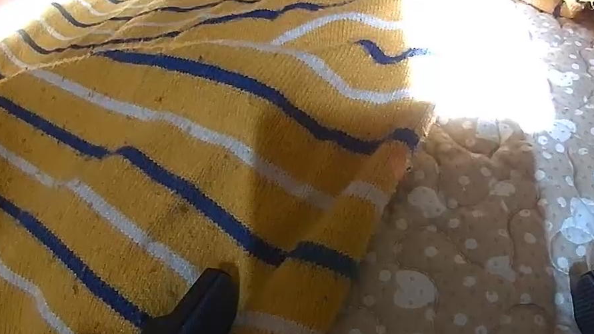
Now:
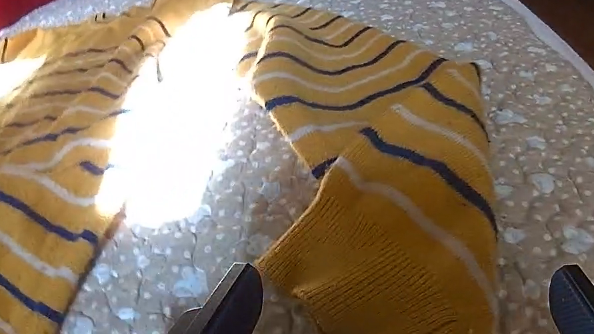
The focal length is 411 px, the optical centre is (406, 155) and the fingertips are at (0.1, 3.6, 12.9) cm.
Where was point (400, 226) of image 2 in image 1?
out of view
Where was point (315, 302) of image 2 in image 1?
out of view
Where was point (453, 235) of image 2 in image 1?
out of view
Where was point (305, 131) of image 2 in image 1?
out of view
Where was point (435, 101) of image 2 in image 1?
out of view
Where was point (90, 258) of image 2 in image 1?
[403, 174]
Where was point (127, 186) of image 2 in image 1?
[445, 81]
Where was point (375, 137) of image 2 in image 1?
out of view
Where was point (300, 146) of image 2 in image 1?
out of view
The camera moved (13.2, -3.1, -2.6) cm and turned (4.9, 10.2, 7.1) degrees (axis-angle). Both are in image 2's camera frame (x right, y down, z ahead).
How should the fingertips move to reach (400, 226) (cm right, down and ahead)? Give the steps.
In image 1: out of view, so can't triangulate
Depth by eye ~ 14.9 cm
Right of the camera = (x - centre x) * depth / focal length = (400 - 406) * 14.9 / 411 = -0.2 cm
Down from the camera = (y - centre y) * depth / focal length = (226 - 155) * 14.9 / 411 = 2.6 cm
From the fingertips = (right, down, depth) - fingertips = (-0.2, 2.6, 14.9) - (0.1, 3.6, 12.9) = (-0.3, -1.0, 2.0) cm
Between the fingers? no
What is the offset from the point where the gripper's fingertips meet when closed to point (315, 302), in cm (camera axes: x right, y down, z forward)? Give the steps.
In image 1: out of view, so can't triangulate
Depth by eye ~ 13.4 cm
Right of the camera ~ -3.2 cm
Down from the camera ~ 5.1 cm
From the fingertips = (right, down, depth) - fingertips = (-3.2, 5.1, 13.4) - (0.1, 3.6, 12.9) = (-3.3, 1.5, 0.5) cm
Between the fingers? maybe
